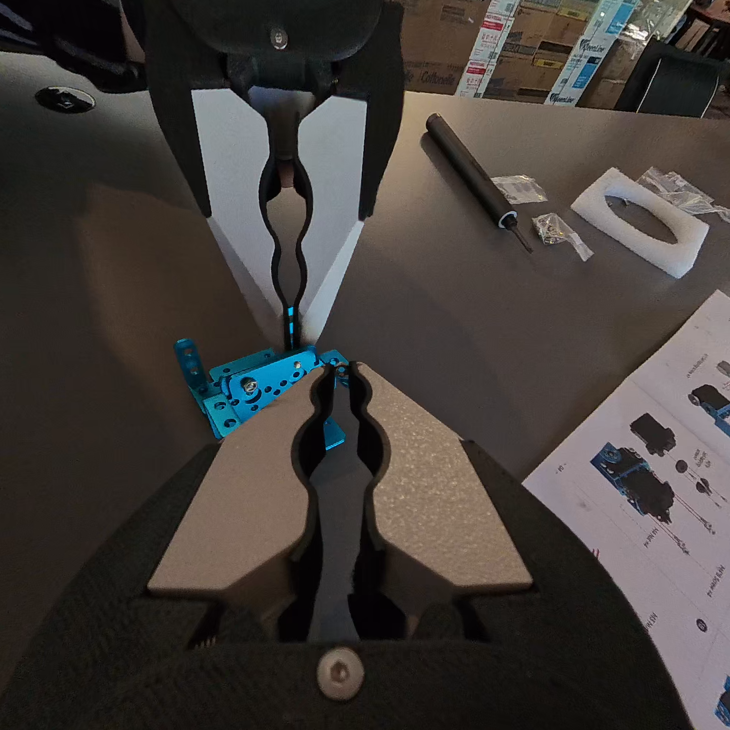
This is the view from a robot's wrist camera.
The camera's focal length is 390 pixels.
- how far away is point 447,168 from the camera in this shot
- It's roughly 38.3 cm from the lens.
- How do point 180,263 and point 640,104 compare, which is closer to the camera?
- Point 180,263 is in front.
- depth of point 699,340
- 30.3 cm from the camera.
- In this picture, how far from the camera is point 189,518?
- It's about 7.2 cm away.
- Find the depth of point 279,27.
- Maybe 14.2 cm.
- Could you estimate how far point 267,263 is from the camera?
- 15.4 cm, roughly.
- how far is point 447,168 from point 189,518 in real life
- Looks like 38.9 cm.
